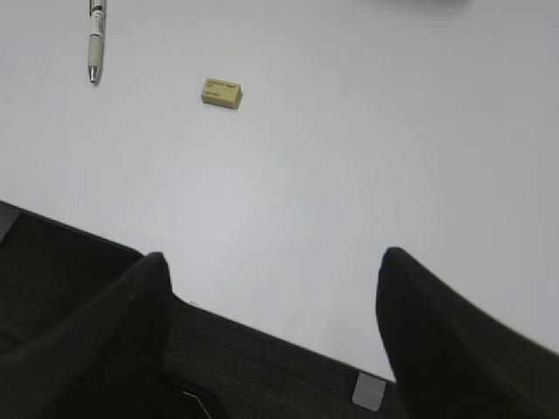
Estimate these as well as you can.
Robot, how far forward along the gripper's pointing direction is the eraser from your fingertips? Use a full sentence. The forward distance from the fingertips along the approach axis to the eraser is 0.287m.
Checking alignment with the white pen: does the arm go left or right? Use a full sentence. The white pen lies to the gripper's left.
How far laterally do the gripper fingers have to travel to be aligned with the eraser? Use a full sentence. The side offset from the fingertips to the eraser works out to 0.043m left.
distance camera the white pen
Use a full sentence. The depth of the white pen is 0.423m.
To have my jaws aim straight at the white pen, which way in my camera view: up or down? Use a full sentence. To point straight at the white pen, the robot's hand shifts in its camera picture up.
